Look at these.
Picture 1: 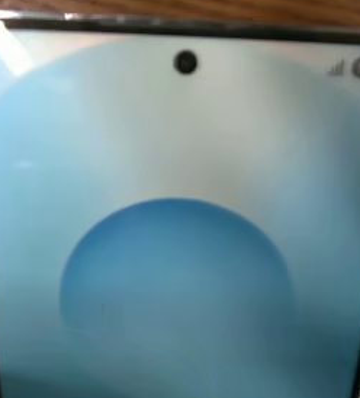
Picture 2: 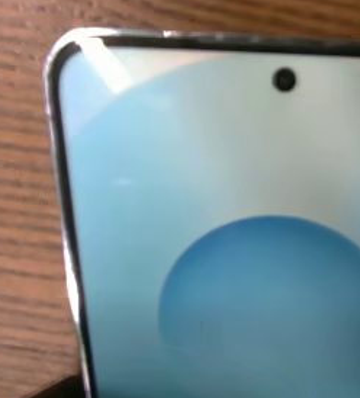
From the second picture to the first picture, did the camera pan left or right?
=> right
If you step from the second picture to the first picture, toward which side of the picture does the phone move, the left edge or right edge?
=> left edge
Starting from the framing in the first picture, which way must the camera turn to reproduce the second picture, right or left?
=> left
